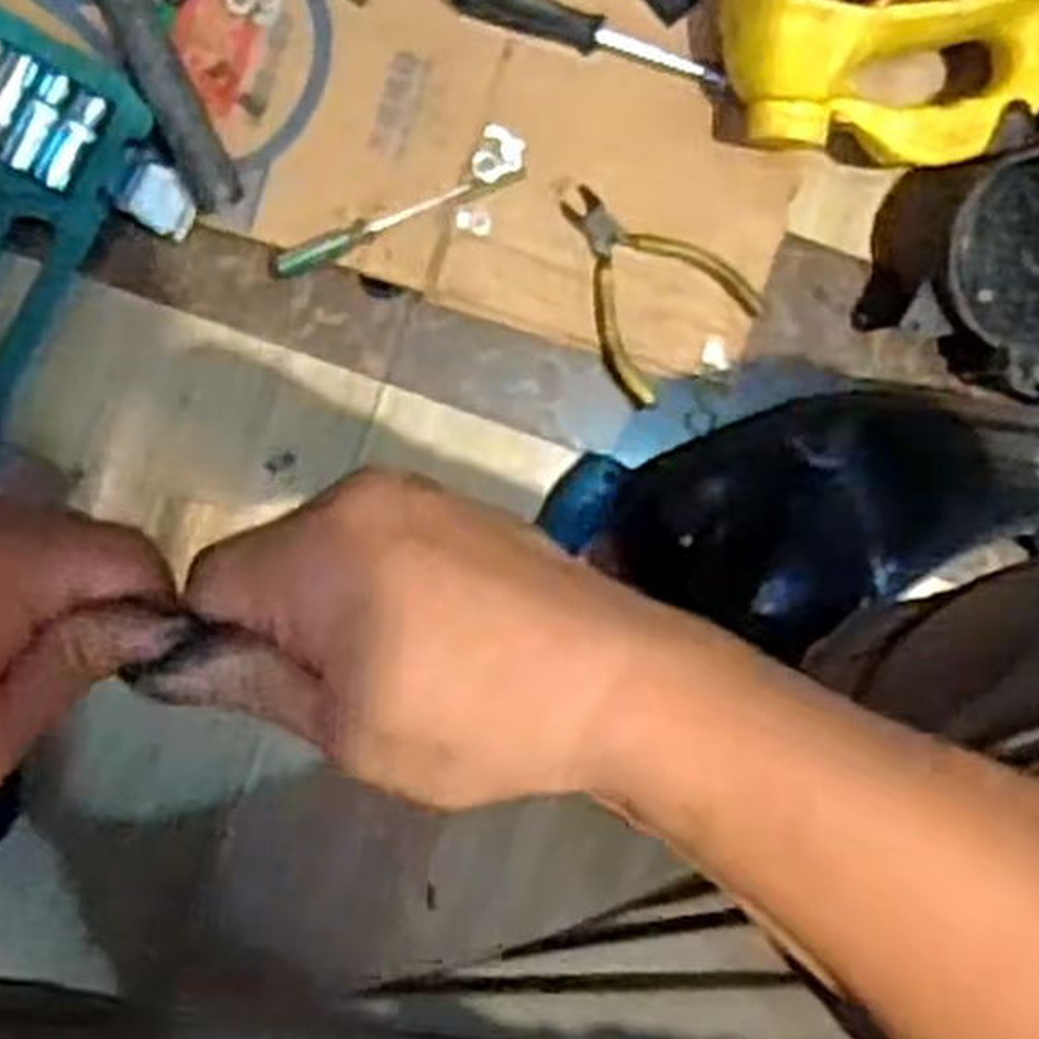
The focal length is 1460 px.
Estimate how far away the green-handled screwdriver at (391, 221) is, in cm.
76.0
